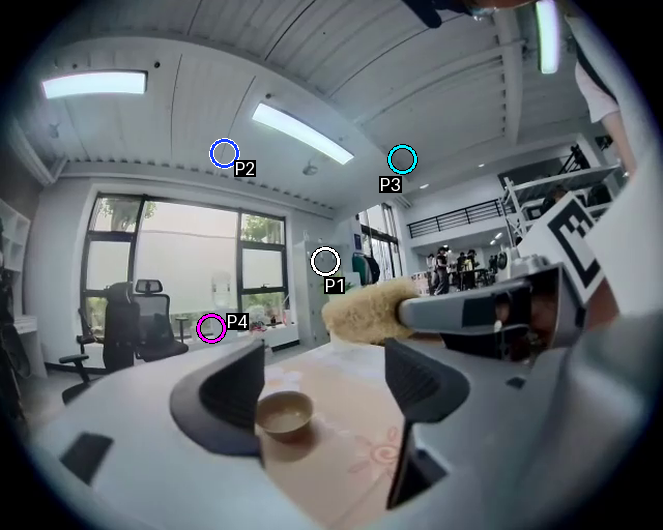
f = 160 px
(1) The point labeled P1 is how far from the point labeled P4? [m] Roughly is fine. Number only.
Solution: 2.3
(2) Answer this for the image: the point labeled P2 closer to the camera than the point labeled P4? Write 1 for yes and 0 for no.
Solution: 1
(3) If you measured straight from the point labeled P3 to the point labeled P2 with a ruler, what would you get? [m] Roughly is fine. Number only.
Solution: 2.7
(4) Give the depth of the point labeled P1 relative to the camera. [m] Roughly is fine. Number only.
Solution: 2.9
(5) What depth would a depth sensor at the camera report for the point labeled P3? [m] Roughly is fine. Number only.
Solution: 2.2
